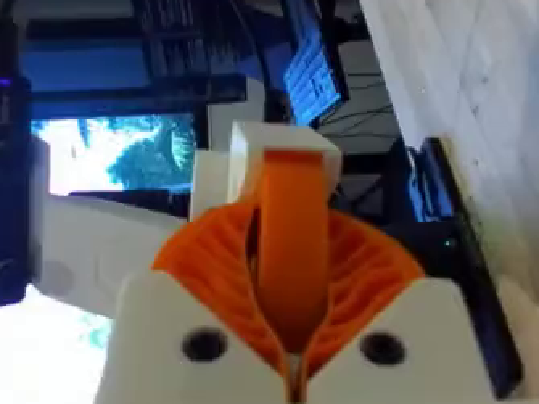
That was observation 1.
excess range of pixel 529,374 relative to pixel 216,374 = 9.2 in.
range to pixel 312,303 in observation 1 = 5.2 in.
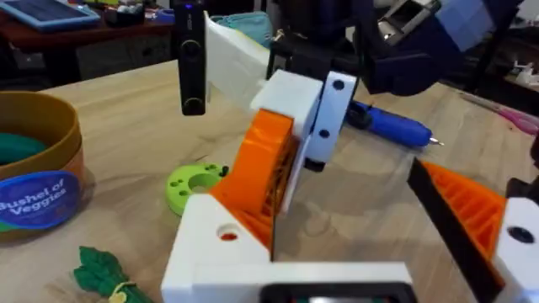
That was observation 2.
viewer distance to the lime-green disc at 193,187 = 14.4 in.
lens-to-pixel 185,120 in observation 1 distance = 90.9 in.
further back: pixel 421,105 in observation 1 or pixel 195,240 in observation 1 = Pixel 421,105 in observation 1.
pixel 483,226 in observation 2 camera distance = 4.8 in.
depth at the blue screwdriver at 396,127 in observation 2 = 20.8 in.
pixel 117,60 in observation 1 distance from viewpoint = 88.6 in.
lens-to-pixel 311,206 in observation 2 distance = 15.3 in.
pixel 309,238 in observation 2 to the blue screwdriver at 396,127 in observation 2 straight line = 11.4 in.
